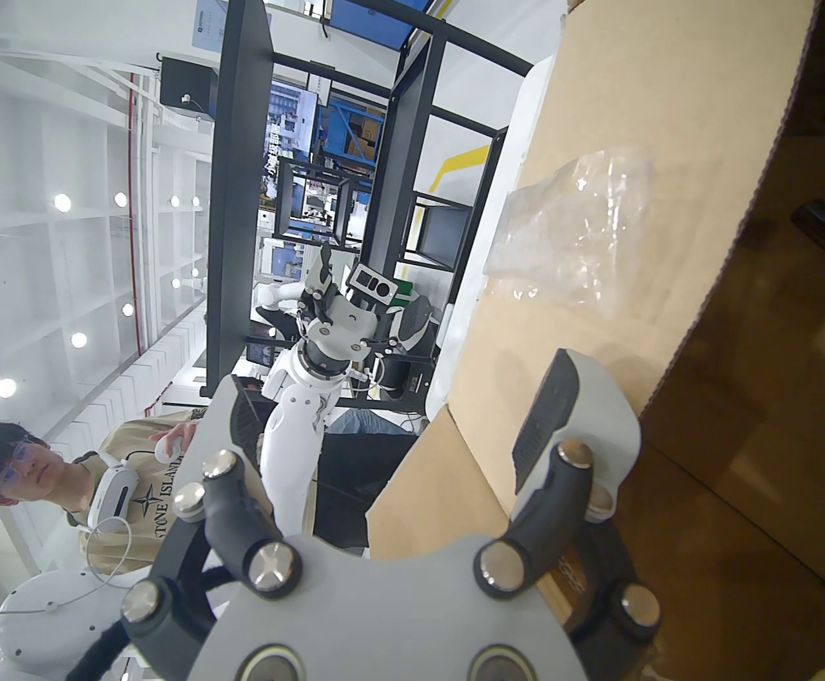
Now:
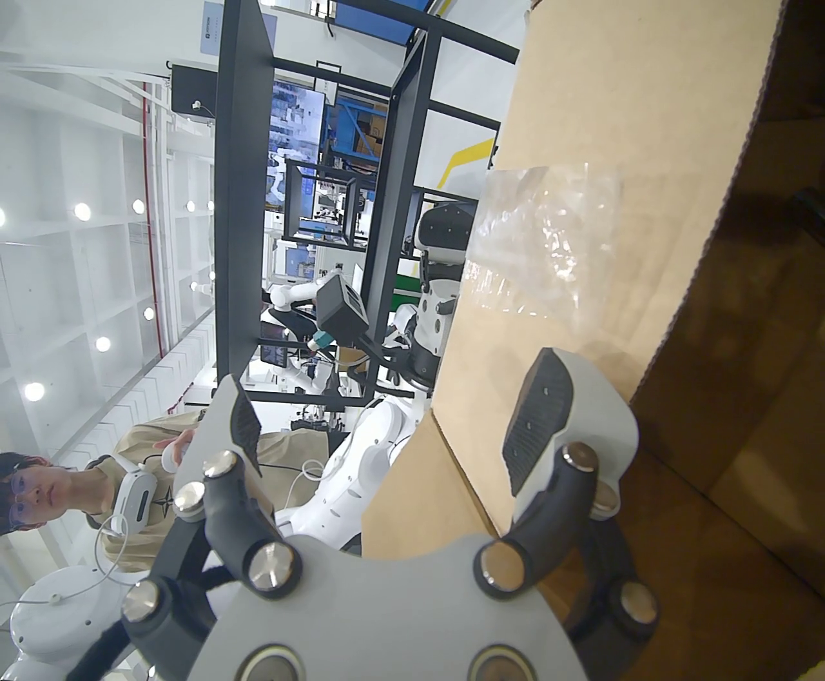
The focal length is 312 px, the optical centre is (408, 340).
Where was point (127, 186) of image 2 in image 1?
[110, 179]
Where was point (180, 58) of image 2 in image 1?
[170, 50]
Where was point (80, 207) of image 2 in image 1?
[60, 199]
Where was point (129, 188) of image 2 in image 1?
[112, 181]
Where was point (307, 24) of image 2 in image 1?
[301, 24]
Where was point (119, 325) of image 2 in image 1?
[96, 321]
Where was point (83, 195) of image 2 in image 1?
[64, 186]
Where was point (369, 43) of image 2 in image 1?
[364, 46]
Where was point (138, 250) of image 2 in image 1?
[118, 244]
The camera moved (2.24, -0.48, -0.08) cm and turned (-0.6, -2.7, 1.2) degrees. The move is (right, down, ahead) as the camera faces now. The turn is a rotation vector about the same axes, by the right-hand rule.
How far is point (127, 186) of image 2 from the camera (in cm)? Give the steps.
Match in image 1: (110, 179)
Lens distortion: too large to triangulate
Depth ≈ 349.4 cm
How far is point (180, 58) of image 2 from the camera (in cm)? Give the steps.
Match in image 1: (170, 50)
Lens distortion: too large to triangulate
Depth ≈ 246.0 cm
